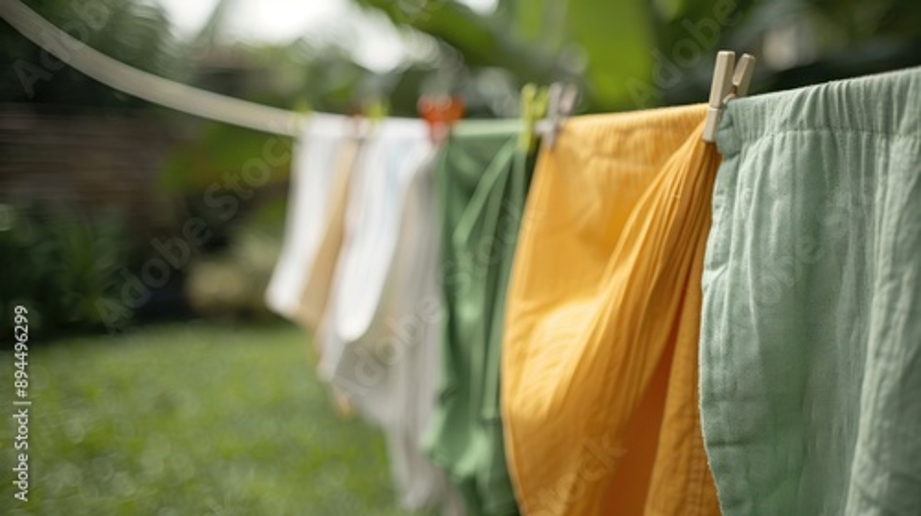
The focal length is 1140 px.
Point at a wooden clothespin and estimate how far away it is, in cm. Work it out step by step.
Location: (726, 87)
Opposite edges: (704, 140), (743, 54)
Span in the image = sqrt((743 - 704)^2 + (140 - 54)^2) = 94 px
Physical span: about 8.2 cm
Distance = focal length * physical span / span in the image = 1140 * 8.2 / 94 = 99.4 cm
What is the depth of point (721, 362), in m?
0.944
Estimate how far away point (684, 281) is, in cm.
101.7
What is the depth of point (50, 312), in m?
1.255
